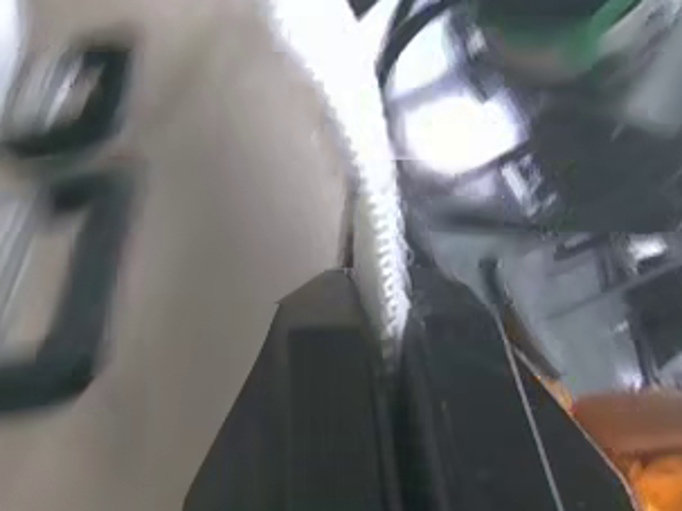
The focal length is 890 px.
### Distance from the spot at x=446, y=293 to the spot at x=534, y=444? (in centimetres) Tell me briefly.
Just about 1.8 centimeters.

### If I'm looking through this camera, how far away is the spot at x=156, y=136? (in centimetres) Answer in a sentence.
The camera is 21.0 centimeters from the spot at x=156, y=136.

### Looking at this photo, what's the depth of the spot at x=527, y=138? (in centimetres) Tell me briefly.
Approximately 32.3 centimeters.

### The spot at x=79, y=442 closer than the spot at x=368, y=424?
no

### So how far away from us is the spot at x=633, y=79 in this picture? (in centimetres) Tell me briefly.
Estimated at 29.4 centimeters.

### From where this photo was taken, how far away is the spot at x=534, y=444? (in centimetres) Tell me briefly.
Estimated at 6.4 centimeters.

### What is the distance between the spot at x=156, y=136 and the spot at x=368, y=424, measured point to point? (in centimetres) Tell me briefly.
roughly 15.7 centimeters

